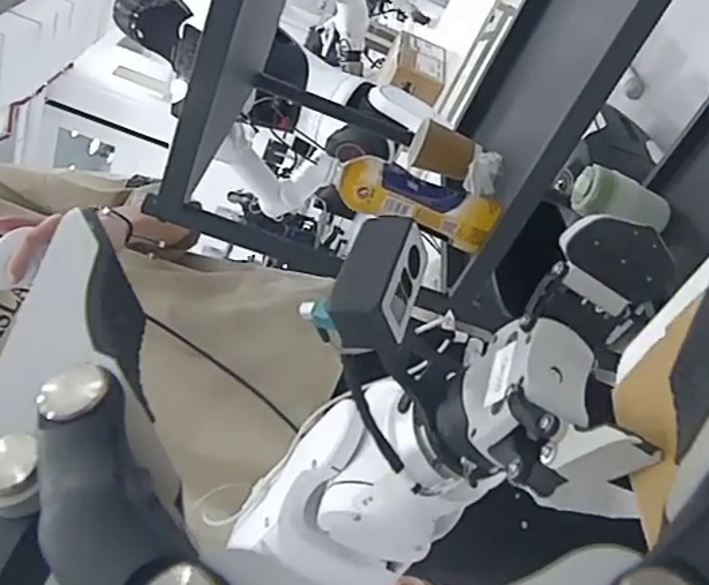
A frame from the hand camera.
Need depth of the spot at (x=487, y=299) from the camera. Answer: It's roughly 73.0 centimetres from the lens.
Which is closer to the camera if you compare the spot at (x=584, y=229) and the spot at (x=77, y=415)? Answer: Going with the spot at (x=77, y=415).
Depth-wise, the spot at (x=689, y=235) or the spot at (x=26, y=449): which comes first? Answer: That's the spot at (x=26, y=449).
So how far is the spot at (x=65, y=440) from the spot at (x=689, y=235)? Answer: Looks like 90.0 centimetres.
